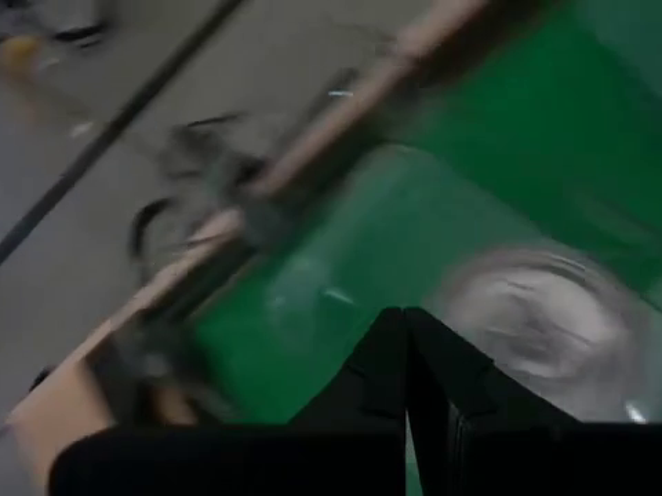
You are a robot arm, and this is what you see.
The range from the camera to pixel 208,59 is 1.47 m.
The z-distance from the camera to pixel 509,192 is 0.25 m.
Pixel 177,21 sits 1.53 m from the camera.
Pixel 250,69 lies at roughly 1.40 m from the camera.
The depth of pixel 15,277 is 1.75 m.
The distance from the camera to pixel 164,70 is 1.54 m.
